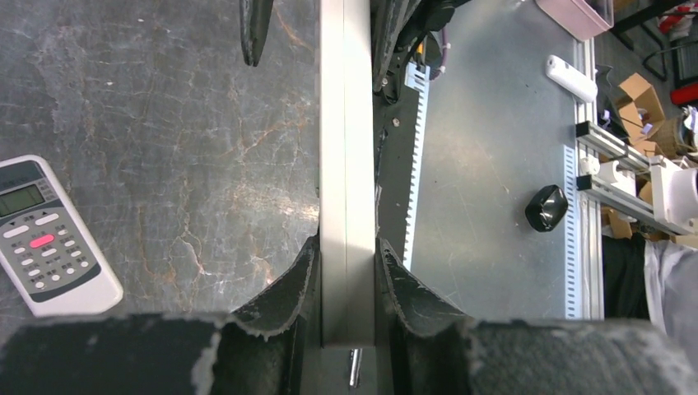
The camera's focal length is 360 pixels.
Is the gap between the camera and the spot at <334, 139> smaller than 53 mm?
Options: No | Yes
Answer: No
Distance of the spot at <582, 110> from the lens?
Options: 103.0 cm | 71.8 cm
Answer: 71.8 cm
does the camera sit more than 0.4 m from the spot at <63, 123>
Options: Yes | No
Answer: No
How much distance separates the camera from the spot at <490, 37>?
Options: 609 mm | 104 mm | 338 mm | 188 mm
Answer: 609 mm
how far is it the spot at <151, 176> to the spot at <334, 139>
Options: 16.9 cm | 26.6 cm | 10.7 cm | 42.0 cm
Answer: 26.6 cm
